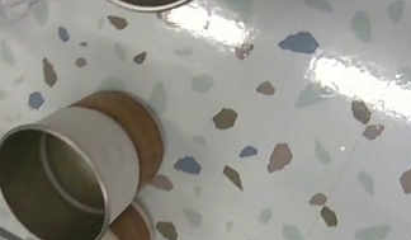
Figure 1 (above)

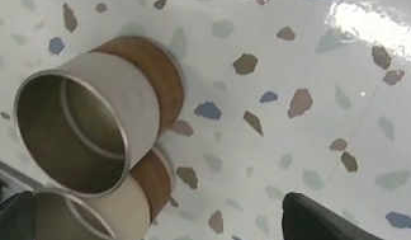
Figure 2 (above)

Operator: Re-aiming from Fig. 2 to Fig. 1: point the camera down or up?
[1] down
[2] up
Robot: 2
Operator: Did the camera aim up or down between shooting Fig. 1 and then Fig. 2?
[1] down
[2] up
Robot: 1
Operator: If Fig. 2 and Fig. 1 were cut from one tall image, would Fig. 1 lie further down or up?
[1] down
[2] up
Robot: 2
